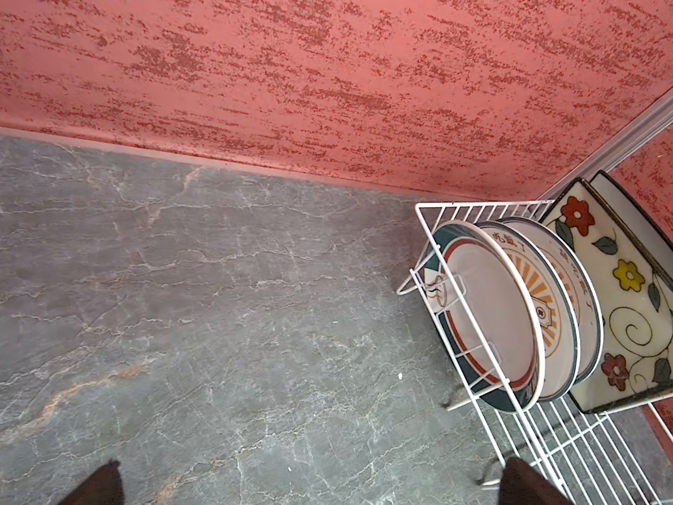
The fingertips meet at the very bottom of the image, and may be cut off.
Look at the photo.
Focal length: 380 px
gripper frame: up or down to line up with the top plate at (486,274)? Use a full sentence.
In the tool frame, pointing straight at the top plate at (486,274) requires the gripper to move down.
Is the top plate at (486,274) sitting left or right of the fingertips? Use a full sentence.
The top plate at (486,274) is positioned to the gripper's right.
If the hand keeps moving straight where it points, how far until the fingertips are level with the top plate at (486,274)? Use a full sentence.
Along the gripper's pointing direction, the top plate at (486,274) lies ahead of the fingertips by 293 millimeters.
